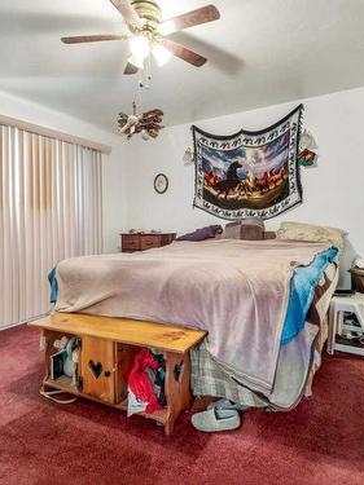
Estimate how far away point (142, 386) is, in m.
1.610
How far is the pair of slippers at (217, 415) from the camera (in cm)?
156.2
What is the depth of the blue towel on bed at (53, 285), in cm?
229.7
